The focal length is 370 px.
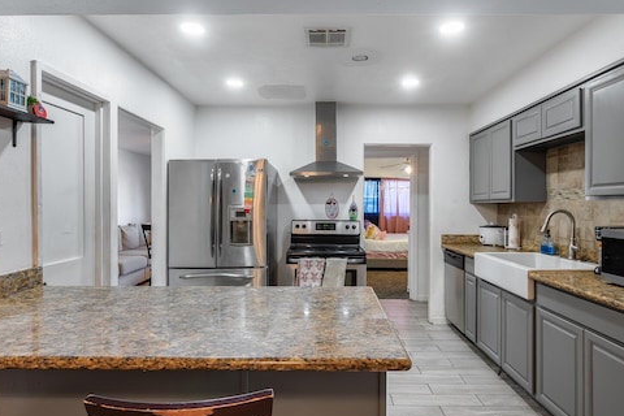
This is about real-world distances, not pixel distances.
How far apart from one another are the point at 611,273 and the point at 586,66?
4.48 ft

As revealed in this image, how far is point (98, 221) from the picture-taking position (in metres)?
2.65

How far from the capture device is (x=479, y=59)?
2.97 m

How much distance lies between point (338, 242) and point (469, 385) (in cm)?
202

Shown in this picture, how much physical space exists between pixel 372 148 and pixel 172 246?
272cm

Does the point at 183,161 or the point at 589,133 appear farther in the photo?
the point at 183,161

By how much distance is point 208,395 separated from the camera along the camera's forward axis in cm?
122

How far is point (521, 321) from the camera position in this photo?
7.99 feet

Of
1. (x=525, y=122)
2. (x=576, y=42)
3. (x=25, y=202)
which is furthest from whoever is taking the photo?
(x=525, y=122)

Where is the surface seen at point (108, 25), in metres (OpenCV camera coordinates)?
(-1.32, -1.19, 2.55)

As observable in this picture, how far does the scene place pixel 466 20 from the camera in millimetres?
2335

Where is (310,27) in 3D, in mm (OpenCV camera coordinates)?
(-5, -1186, 2488)

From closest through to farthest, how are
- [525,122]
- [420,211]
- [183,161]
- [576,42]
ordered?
[576,42]
[525,122]
[183,161]
[420,211]

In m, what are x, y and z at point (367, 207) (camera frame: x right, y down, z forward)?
(1.48, -0.01, 9.76)

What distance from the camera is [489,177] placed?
369 centimetres

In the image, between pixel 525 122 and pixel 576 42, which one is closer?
pixel 576 42

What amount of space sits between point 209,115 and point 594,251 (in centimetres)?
405

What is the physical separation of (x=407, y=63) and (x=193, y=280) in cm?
273

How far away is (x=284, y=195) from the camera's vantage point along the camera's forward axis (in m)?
4.51

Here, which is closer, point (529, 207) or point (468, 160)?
point (529, 207)

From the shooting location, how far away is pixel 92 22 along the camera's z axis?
253cm

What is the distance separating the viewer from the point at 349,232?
424 cm

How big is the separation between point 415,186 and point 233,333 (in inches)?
168
